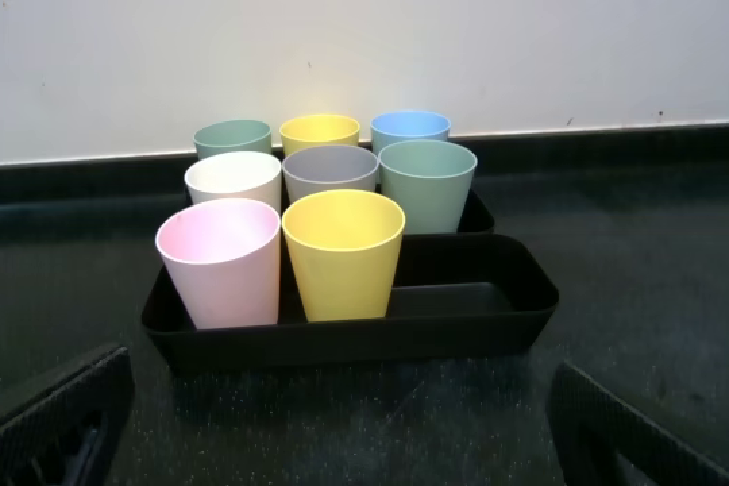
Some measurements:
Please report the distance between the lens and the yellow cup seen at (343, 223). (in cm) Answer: About 31.8 cm.
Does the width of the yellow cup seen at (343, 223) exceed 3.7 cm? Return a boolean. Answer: True
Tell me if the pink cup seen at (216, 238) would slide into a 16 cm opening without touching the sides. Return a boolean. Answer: True
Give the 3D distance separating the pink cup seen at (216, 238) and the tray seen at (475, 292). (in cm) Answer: About 20.5 cm.
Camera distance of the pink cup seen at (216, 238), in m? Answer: About 0.311 m.
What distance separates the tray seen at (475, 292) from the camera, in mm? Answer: About 347 mm.
